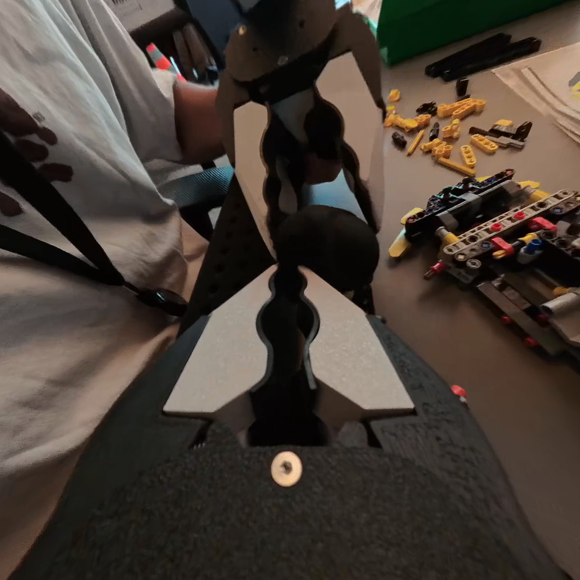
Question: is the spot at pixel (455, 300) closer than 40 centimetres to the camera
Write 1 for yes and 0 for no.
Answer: 1

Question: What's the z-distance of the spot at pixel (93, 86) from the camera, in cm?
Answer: 22.1

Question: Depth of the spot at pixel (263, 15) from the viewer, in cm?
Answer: 16.2

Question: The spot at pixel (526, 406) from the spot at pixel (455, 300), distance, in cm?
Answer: 6.9

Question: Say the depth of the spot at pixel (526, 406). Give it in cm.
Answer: 13.1

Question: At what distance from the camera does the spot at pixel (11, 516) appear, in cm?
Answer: 13.2

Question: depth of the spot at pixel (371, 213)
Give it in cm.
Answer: 13.1

